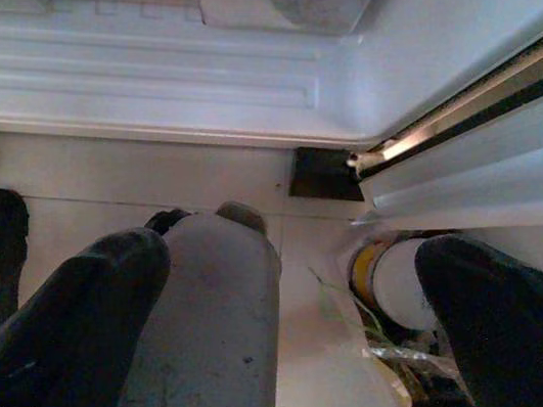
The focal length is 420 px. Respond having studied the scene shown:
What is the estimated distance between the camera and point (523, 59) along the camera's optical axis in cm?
23.1

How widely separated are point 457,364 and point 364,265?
43.0 cm

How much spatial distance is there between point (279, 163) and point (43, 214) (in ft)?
1.104

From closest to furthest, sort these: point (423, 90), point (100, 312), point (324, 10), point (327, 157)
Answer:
1. point (100, 312)
2. point (423, 90)
3. point (324, 10)
4. point (327, 157)

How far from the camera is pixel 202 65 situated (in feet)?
1.608

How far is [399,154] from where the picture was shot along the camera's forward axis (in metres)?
0.427

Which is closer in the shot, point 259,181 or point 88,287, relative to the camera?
point 88,287

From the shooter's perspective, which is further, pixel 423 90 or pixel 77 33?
pixel 77 33

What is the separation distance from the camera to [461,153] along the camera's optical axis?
30.5cm

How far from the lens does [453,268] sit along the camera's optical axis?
9.1 cm

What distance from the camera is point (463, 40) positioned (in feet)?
0.919

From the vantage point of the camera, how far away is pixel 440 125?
33.8 centimetres

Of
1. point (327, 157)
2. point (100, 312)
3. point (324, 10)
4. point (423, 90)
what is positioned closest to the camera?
point (100, 312)

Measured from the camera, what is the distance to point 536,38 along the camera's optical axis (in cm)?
21.8

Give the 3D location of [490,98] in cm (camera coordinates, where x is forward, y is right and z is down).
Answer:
(26.7, 13.8, -6.6)

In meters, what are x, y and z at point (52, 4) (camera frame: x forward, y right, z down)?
(0.458, -0.245, -0.223)

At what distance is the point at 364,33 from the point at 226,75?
16.3 centimetres

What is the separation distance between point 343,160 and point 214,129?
0.163 meters

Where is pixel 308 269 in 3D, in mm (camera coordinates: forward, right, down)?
(586, 51, 93)

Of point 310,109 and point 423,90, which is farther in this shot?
point 310,109

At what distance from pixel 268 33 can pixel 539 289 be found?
0.473m

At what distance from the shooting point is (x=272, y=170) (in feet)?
1.887

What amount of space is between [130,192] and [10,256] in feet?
0.572
